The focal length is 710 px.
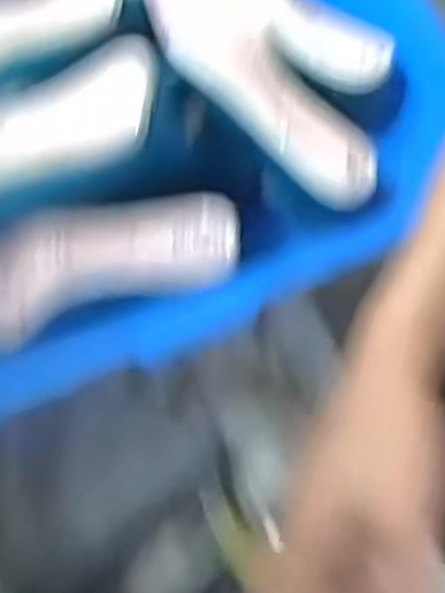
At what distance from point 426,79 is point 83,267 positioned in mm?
296

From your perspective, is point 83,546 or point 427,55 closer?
point 427,55

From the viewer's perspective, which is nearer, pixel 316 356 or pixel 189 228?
pixel 189 228

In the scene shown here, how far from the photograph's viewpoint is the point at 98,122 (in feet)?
1.626

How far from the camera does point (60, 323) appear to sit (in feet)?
1.710

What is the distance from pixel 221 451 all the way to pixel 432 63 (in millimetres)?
346

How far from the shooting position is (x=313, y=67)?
0.541 metres

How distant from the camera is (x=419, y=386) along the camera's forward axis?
13.91 inches

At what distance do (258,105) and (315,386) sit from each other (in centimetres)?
23.7

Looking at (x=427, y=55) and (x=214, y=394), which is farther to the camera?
(x=214, y=394)

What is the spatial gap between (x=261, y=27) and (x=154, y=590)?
43.7 cm

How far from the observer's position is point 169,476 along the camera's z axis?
625 mm

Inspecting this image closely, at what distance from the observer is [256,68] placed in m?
0.523

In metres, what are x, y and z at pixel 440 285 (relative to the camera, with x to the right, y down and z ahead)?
(0.111, -0.006, 0.357)

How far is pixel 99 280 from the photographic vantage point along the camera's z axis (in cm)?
53.1

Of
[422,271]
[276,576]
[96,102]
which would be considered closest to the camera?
[422,271]

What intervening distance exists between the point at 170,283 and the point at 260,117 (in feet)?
0.453

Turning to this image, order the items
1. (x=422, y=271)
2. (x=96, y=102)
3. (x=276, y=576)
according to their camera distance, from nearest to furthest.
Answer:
(x=422, y=271), (x=96, y=102), (x=276, y=576)

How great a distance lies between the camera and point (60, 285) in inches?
20.89

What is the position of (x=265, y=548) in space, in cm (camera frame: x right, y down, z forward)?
(3.4, 18.2, 56.3)

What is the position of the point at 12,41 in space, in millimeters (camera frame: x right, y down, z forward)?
(-168, -205, 573)

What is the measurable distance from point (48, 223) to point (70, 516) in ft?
0.758

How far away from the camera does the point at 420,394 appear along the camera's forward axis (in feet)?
1.155
